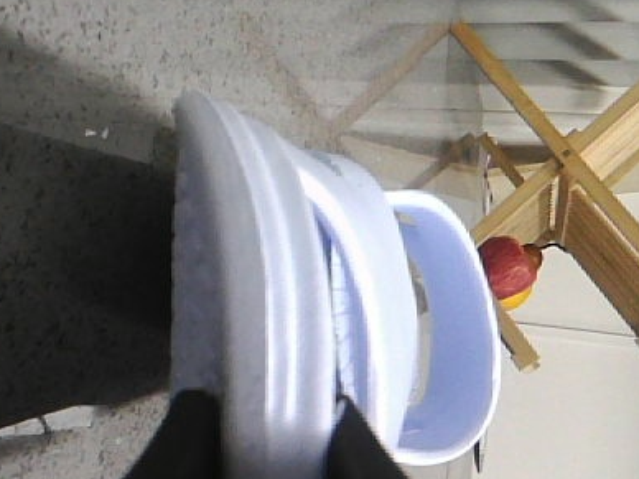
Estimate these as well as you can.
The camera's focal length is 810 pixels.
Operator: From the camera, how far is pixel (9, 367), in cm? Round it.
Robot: I'd say 20 cm.
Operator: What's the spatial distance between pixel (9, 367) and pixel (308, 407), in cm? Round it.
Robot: It comes to 13 cm.
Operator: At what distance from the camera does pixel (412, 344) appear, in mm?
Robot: 162 mm from the camera.
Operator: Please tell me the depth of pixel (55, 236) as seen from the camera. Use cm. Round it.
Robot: About 21 cm.
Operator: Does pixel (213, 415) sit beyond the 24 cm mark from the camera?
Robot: no
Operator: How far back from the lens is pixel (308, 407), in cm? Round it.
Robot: Pixel (308, 407) sits about 10 cm away.
